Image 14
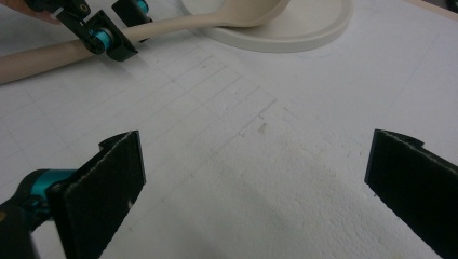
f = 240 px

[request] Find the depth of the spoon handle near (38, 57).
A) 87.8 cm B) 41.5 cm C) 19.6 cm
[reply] C)
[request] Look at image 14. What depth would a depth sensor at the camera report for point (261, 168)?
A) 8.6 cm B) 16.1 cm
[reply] B)
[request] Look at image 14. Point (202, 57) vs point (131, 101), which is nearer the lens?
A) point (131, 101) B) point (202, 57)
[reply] A)
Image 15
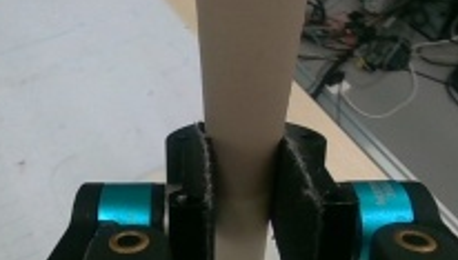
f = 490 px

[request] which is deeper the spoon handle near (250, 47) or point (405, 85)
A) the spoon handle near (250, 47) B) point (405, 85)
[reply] B)
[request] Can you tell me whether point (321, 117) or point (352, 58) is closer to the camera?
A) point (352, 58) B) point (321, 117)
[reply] B)
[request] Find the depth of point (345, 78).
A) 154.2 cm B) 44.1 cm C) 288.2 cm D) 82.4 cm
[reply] A)
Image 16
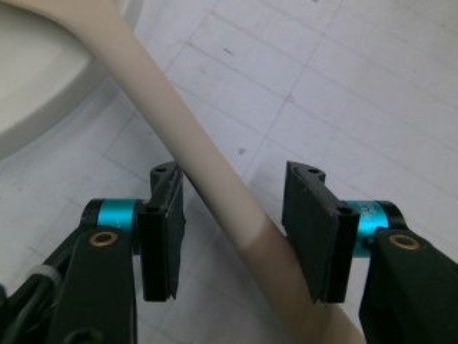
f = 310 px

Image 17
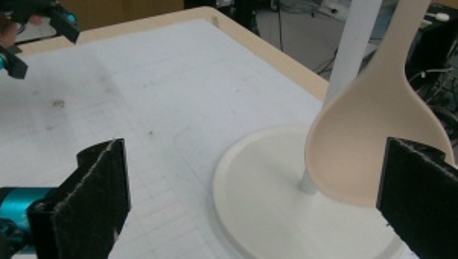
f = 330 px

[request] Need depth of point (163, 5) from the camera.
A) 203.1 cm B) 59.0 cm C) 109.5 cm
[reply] A)
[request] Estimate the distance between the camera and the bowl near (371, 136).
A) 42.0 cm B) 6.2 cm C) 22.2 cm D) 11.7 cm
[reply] C)
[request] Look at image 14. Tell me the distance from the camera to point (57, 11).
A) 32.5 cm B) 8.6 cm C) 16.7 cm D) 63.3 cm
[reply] C)
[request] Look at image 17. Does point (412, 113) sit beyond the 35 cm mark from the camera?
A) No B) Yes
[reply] A)
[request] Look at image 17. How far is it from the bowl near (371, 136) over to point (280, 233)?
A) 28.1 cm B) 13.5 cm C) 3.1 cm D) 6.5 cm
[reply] B)
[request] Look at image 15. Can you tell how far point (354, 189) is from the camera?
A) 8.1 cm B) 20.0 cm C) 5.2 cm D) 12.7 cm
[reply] A)
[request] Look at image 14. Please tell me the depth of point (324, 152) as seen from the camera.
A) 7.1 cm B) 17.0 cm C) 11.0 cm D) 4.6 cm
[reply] B)
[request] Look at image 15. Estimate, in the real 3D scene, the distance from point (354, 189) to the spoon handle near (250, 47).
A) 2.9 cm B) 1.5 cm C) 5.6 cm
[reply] A)
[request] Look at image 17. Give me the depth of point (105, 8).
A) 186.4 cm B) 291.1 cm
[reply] A)
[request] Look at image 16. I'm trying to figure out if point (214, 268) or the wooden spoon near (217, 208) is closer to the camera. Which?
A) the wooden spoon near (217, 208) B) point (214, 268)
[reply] A)
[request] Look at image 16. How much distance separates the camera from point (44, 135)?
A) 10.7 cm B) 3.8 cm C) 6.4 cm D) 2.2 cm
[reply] A)
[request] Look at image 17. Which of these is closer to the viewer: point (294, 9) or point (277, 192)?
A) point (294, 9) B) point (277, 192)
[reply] B)
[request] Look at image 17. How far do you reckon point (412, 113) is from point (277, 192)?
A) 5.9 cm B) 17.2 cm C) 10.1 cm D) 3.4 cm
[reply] B)
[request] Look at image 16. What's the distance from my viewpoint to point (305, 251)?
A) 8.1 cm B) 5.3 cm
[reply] A)
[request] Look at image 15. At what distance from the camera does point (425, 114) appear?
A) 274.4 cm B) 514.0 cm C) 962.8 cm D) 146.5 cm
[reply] D)
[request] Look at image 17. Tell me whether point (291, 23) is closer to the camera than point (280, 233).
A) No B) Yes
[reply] A)
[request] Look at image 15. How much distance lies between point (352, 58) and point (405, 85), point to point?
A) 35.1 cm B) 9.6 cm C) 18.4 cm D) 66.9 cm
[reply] C)
